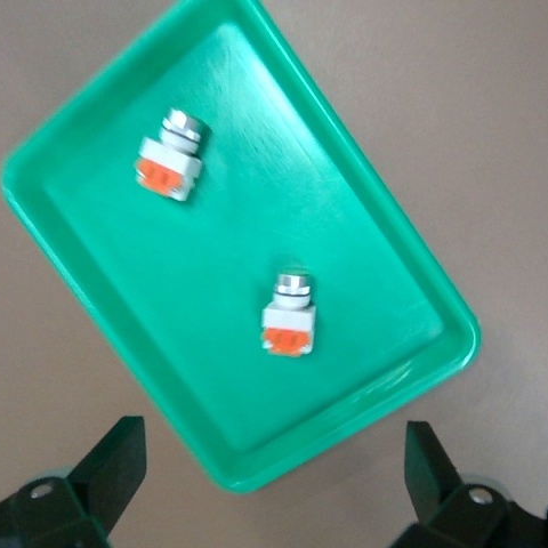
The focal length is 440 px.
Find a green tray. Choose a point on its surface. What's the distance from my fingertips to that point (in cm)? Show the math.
Where the fingertips would meet: pixel (276, 446), depth ≈ 16.4 cm
Green tray: pixel (171, 276), depth ≈ 37.2 cm
Forward = object depth - fingertip depth = 37.2 - 16.4 = 20.8 cm
Right of the fingertips ≈ -10.1 cm
Down from the fingertips ≈ -6.4 cm
Total distance = sqrt(forward^2 + right^2 + down^2) = sqrt(20.8^2 + (-10.1)^2 + (-6.4)^2) = 24.0 cm
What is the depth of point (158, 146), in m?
0.324
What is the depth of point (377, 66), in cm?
32.3
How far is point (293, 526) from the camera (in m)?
0.402
